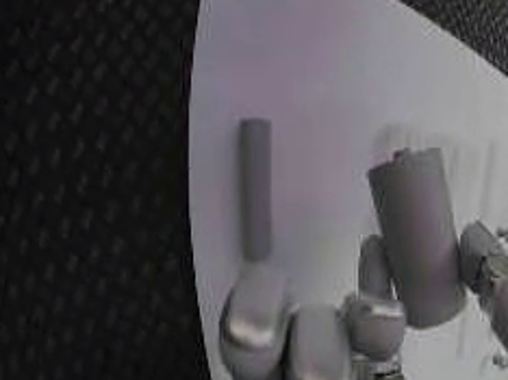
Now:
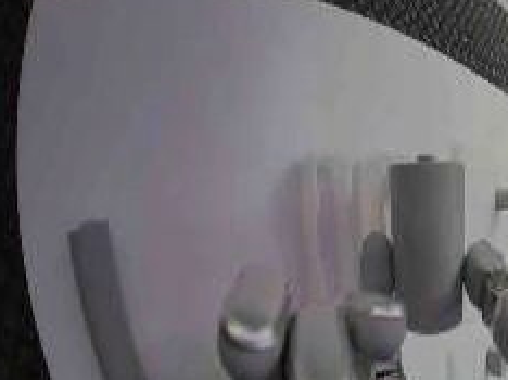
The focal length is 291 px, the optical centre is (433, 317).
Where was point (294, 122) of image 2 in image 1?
[389, 96]
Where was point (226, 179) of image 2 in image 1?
[341, 122]
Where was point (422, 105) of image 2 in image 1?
[473, 103]
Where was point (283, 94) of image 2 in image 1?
[384, 74]
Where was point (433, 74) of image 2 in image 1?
[484, 81]
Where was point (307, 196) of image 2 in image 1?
[390, 150]
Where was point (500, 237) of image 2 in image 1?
out of view
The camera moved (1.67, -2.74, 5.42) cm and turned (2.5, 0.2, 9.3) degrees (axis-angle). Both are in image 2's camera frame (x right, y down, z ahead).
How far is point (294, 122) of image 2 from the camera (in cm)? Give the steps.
In image 1: (389, 96)
Lens distortion: too large to triangulate
Depth by eye: about 10.8 cm
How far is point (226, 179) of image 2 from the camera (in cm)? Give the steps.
In image 1: (341, 122)
Lens distortion: too large to triangulate
Depth by eye: about 9.2 cm
